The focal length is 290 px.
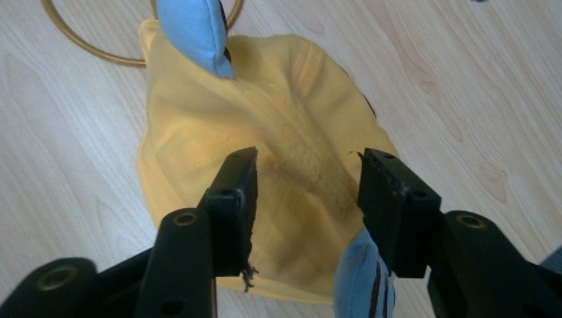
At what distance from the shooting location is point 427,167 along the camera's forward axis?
0.820ft

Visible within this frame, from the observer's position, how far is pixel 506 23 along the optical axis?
27.6cm

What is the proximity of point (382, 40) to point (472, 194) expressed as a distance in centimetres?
15.8

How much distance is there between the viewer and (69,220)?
208 mm

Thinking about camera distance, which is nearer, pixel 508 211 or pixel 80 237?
pixel 80 237

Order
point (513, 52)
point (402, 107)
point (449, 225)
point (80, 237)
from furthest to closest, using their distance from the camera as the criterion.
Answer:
1. point (513, 52)
2. point (402, 107)
3. point (80, 237)
4. point (449, 225)

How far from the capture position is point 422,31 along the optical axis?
26.2 cm

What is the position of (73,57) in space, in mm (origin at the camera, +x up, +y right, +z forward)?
(78, -159, 219)

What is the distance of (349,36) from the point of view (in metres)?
0.251

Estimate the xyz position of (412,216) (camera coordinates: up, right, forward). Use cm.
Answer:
(-1.5, 3.3, 7.3)

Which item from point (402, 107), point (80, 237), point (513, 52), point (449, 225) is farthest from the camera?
point (513, 52)

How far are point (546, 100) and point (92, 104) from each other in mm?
402

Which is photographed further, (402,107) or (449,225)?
(402,107)

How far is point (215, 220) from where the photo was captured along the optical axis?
7.2 cm

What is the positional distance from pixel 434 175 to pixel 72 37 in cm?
31.2

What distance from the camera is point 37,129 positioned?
0.693 feet

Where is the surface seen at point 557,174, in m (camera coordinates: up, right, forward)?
(-0.015, 0.259, 0.268)

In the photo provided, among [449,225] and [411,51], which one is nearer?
[449,225]

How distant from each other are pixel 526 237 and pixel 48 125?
16.09 inches

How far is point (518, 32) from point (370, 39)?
0.502 feet

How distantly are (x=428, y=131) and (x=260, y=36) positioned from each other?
16.8cm

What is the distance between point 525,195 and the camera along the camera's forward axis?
26.1 cm

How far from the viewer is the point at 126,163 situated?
217 mm
